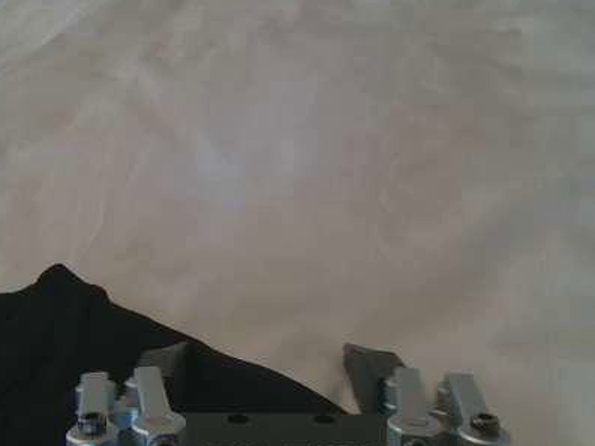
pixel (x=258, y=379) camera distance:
0.194 metres
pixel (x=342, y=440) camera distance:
0.132 metres
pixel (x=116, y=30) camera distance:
0.509 metres
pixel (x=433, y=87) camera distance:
0.351 metres
